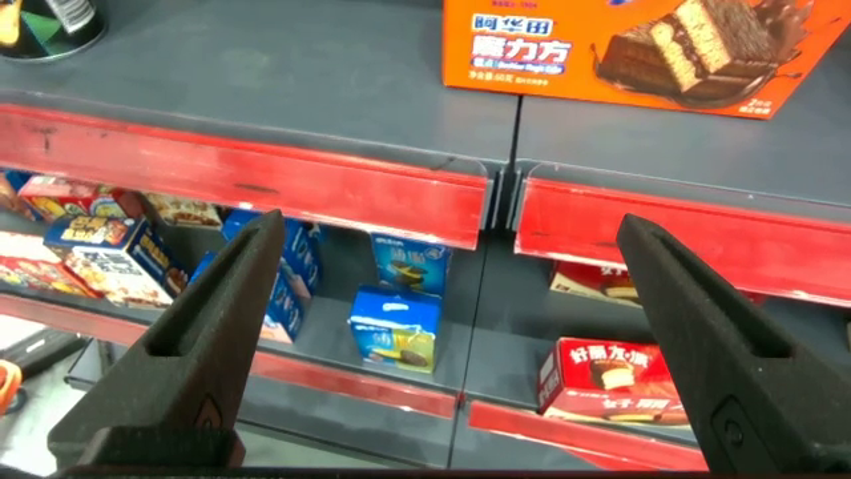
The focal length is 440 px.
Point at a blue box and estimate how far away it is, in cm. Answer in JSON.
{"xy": [394, 318], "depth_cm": 48.2}
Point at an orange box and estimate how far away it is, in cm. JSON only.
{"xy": [716, 57], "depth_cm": 20.7}
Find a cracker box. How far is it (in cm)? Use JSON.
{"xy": [604, 378], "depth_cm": 45.4}
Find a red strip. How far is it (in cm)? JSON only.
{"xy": [781, 254], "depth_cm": 20.7}
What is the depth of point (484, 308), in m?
0.616
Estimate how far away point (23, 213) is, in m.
0.635
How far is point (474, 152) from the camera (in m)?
0.222
